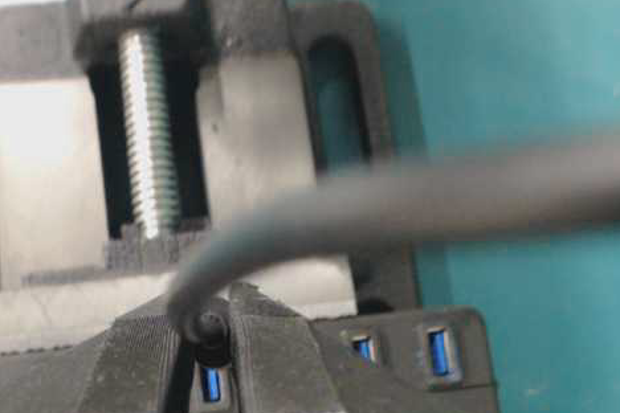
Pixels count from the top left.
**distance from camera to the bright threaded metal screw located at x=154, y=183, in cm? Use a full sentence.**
Seen from the camera, the bright threaded metal screw located at x=154, y=183 lies at a depth of 24.4cm.

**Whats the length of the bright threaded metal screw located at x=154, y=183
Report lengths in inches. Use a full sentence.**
From one end to the other, the bright threaded metal screw located at x=154, y=183 is roughly 2.4in.

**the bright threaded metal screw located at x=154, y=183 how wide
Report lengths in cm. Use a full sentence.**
The breadth of the bright threaded metal screw located at x=154, y=183 is about 1.2cm.

